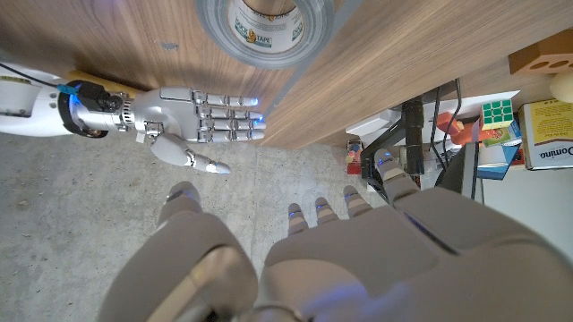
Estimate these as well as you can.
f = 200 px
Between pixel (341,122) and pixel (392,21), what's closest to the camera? pixel (392,21)
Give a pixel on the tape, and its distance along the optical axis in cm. (266,27), 24.6cm
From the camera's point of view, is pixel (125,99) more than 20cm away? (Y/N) Y
